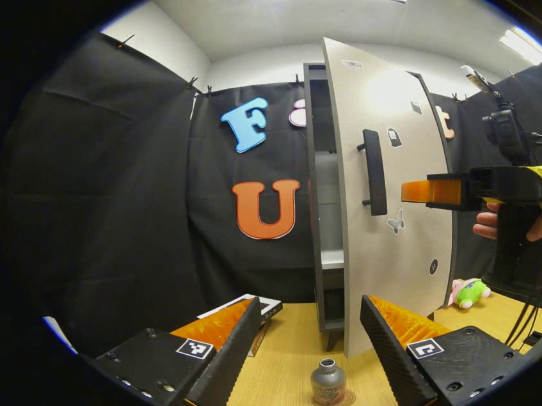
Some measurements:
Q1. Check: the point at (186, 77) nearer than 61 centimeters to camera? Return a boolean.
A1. false

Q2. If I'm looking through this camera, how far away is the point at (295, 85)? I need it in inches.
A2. roughly 39.5 inches

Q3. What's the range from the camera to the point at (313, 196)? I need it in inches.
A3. roughly 17.2 inches

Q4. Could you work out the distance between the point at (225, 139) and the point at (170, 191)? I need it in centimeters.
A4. roughly 40.4 centimeters

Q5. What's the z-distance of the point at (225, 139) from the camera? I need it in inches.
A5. roughly 39.5 inches

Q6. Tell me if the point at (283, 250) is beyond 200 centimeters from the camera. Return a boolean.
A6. false

